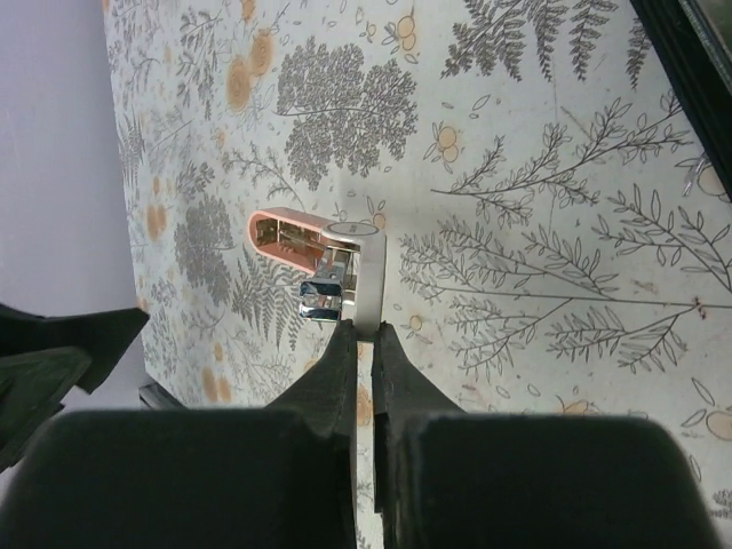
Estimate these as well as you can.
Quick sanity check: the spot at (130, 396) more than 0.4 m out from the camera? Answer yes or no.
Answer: Yes
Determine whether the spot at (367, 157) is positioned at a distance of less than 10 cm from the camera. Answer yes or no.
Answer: No
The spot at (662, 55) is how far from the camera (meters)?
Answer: ~0.136 m
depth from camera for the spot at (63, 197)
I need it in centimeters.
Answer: ~63.2 cm
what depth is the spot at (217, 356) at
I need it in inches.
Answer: ~17.7 in
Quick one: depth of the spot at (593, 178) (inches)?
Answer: ~6.3 in
